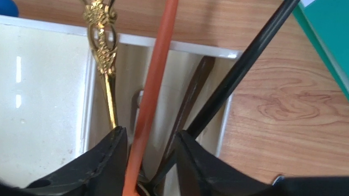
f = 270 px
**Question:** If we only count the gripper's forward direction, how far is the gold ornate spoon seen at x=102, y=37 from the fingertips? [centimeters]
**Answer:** 2.5cm

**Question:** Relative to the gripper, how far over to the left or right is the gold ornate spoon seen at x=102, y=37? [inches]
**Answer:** 0.9in to the left

